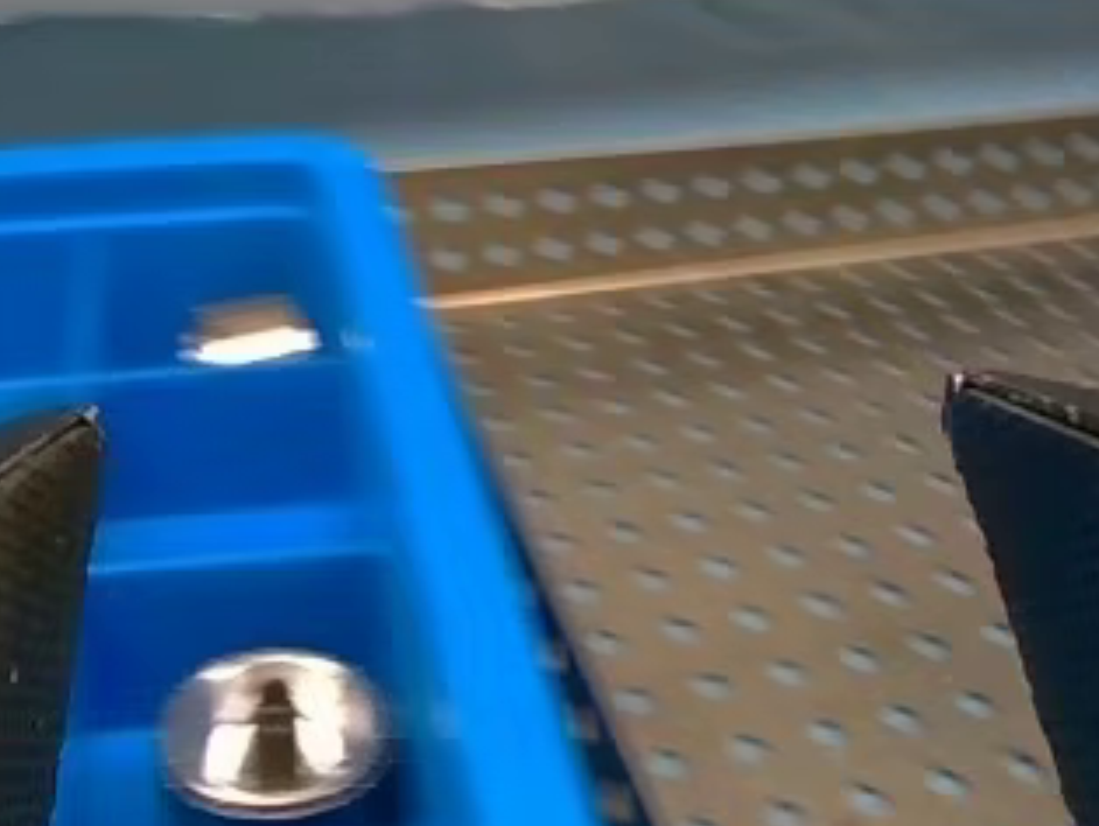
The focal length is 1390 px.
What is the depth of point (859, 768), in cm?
29.6
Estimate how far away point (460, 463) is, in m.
0.251
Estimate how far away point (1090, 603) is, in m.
0.083
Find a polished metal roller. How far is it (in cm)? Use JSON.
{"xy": [278, 733], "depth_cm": 25.3}
